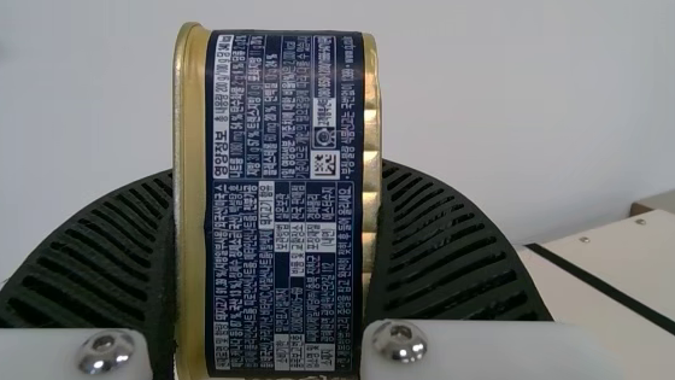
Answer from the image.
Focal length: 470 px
Question: From where this photo was taken, how far away is the can at [279, 107], in cm? No need to be exact.
Answer: 10cm

Question: Okay, and how long is the can at [279, 107], in cm? No need to be exact.
Answer: 8cm

Question: Hey, how wide's the can at [279, 107], in cm? No need to be exact.
Answer: 4cm

